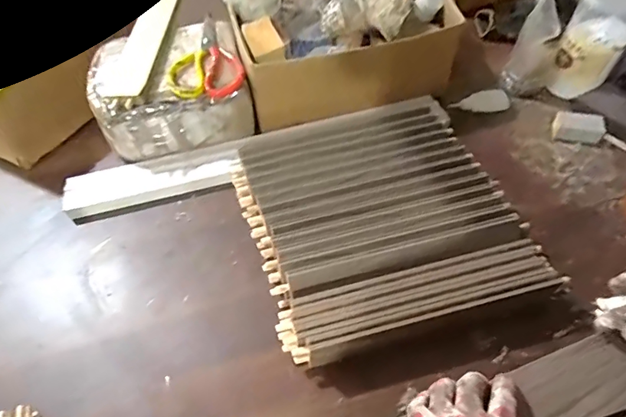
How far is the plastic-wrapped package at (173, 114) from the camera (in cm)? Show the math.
Edges: (93, 116), (246, 82)
Actual span ~ 24.5 cm
Span in pixels = sqrt((246 - 93)**2 + (116 - 82)**2) = 157 px
Focal length ~ 440 px
Depth = focal length * actual span / span in pixels = 440 * 24.5 / 157 = 68.7 cm
